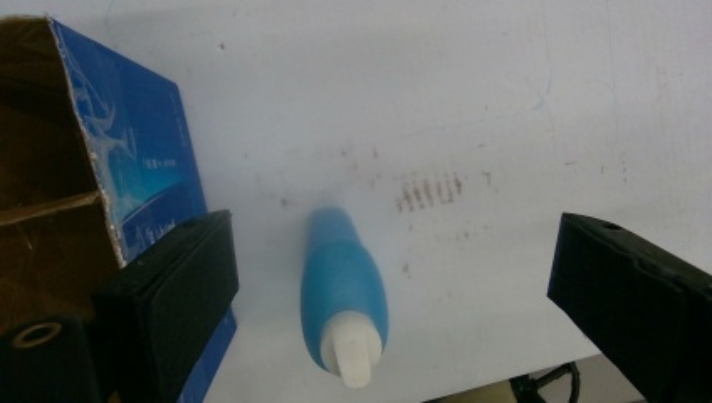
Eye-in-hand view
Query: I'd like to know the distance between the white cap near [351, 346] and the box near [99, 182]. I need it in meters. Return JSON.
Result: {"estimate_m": 0.153}
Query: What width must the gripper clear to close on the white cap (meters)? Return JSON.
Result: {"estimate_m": 0.031}
